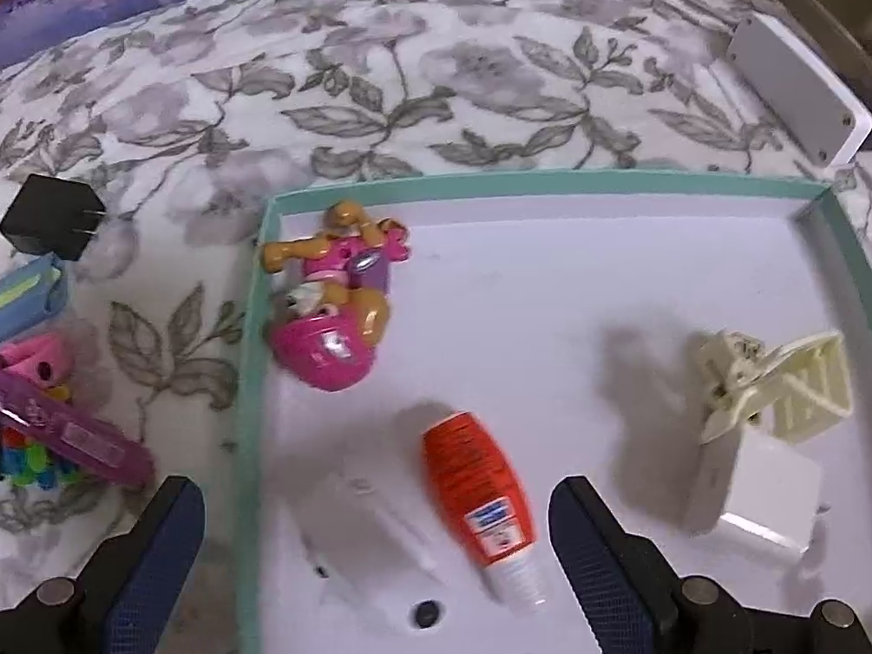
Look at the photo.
direction to move the purple strip to reach the cream hair clip, left or right: right
The horizontal direction the white charger must move in the image to reach the purple strip is left.
direction to move the black plug to reach the orange tube, left or right: right
In this shot, the vertical image direction of the black plug with respect to the purple strip is up.
the black plug is the destination; in depth from the camera, the white charger goes farther
Compared with the black plug, the orange tube is, in distance from the camera, closer.
